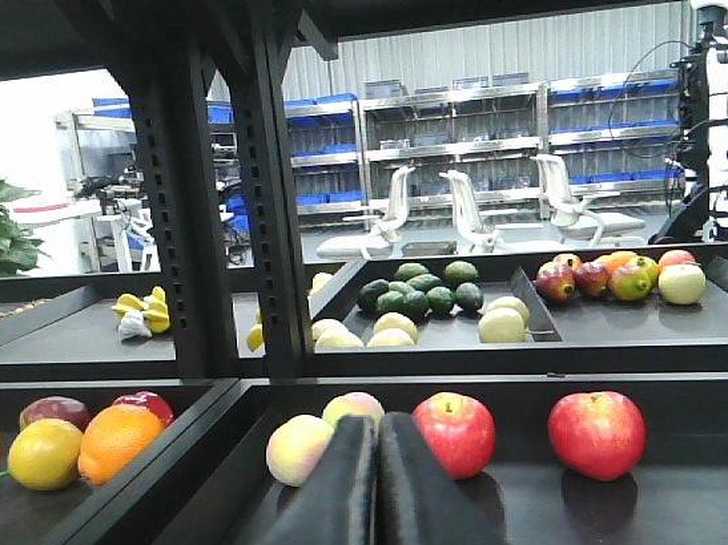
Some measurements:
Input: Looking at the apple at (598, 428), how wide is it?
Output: About 3.7 inches.
